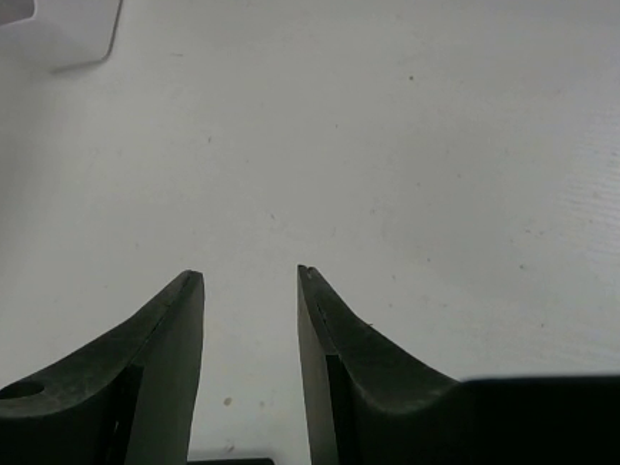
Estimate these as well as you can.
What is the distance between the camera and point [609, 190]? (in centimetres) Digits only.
26.5
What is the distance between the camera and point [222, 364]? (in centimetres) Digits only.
34.6
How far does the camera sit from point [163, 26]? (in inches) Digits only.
16.9
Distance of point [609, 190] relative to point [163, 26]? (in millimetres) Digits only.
332
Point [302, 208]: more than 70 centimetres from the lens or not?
no
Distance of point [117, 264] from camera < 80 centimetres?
yes
